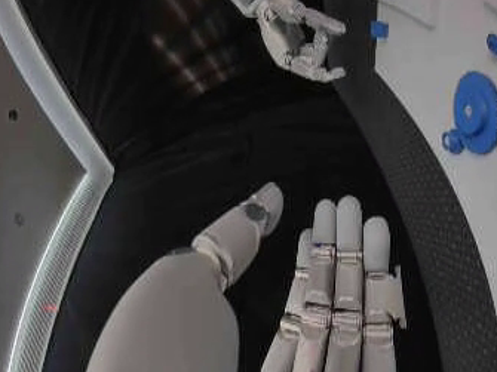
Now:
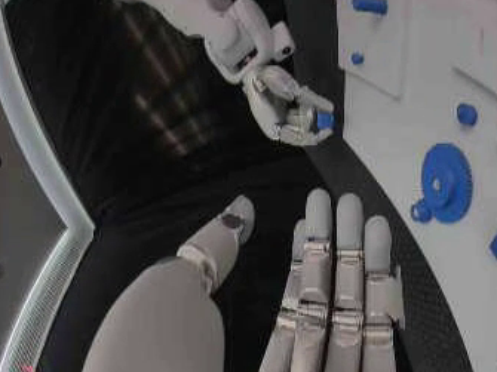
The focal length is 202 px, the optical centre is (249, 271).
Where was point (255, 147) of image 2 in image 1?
[279, 85]
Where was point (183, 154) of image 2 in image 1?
[201, 92]
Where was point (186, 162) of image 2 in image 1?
[206, 100]
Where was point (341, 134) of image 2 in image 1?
[372, 63]
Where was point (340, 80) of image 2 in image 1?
[372, 8]
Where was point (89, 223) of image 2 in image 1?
[109, 165]
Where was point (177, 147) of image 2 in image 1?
[195, 85]
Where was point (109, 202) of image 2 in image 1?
[127, 145]
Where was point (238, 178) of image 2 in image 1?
[261, 118]
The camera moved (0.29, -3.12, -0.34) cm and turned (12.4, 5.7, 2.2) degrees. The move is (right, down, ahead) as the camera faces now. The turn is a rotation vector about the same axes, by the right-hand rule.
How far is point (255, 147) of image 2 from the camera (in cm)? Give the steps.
Same point in image 1: (279, 85)
Lens distortion: too large to triangulate
Estimated depth ≈ 122.5 cm
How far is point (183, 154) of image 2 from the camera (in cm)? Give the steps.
Same point in image 1: (201, 92)
Lens distortion: too large to triangulate
Estimated depth ≈ 127.4 cm
